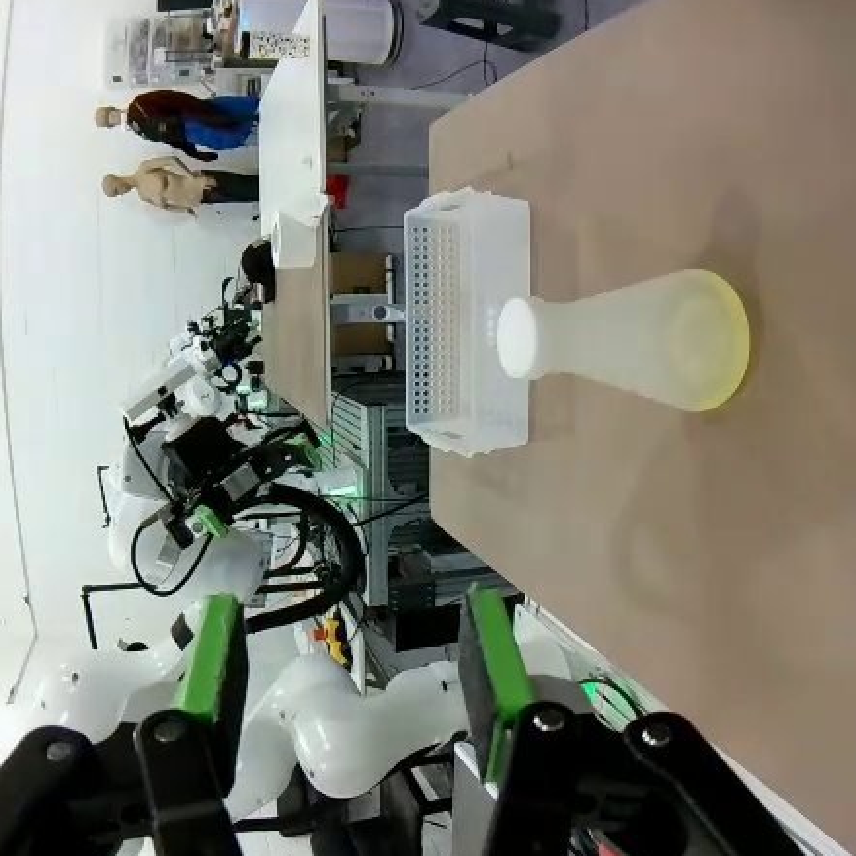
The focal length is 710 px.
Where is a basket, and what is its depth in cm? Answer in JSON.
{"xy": [449, 229], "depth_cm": 88.0}
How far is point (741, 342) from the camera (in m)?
0.430
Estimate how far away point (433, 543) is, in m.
2.375
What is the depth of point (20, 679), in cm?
381.5
